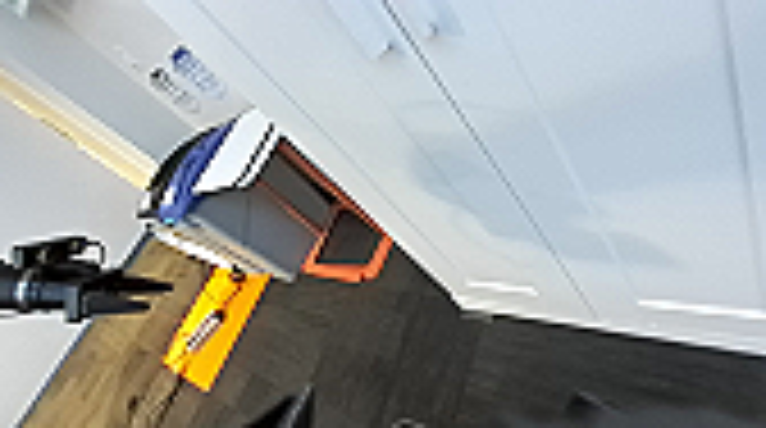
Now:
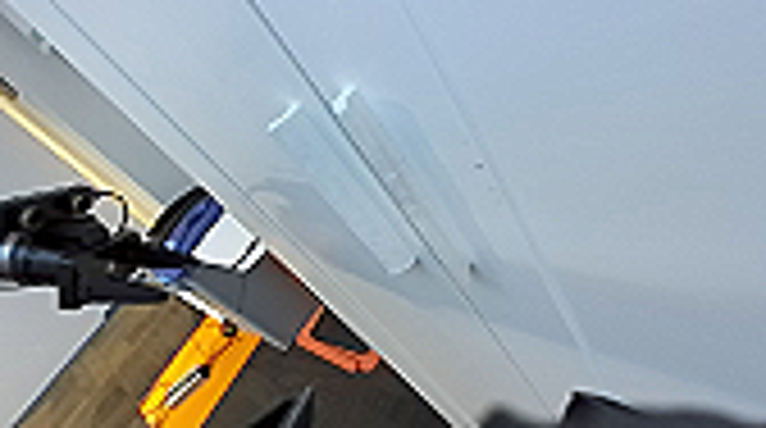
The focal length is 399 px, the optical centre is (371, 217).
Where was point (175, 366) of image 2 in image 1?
[191, 318]
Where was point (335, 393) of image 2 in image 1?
[344, 304]
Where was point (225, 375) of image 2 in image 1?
[239, 316]
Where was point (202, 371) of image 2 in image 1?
[218, 315]
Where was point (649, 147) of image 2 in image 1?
out of view
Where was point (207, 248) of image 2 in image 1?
[207, 180]
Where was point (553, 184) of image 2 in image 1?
out of view
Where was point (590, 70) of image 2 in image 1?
out of view
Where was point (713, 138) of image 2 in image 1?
out of view
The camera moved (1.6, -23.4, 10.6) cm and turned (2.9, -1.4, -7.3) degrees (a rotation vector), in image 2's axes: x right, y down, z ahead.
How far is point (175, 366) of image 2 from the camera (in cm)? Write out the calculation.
In image 1: (191, 318)
Lens distortion: small
With the camera's turn undone = (191, 318) rotated by (-2.9, 1.4, 7.3) degrees = (188, 315)
Shift in y = 315 - 366 = -51 px
Pixels from centre = 315 - 217 = 98 px
Depth = (focal length * move down - pixels from centre * move ahead) / shift = (399 * (-23.4) - 98 * 10.6) / (-51) = (-9336.6 - 1038.8) / (-51) = -10375.4 / (-51) = 203.4 cm
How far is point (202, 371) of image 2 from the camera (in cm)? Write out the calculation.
In image 1: (218, 315)
Lens distortion: small
With the camera's turn undone = (218, 315) rotated by (-2.9, 1.4, 7.3) degrees = (215, 316)
Shift in y = 316 - 371 = -55 px
Pixels from centre = 316 - 217 = 99 px
Depth = (focal length * move down - pixels from centre * move ahead) / shift = (399 * (-23.4) - 99 * 10.6) / (-55) = (-9336.6 - 1049.4) / (-55) = -10386 / (-55) = 188.8 cm
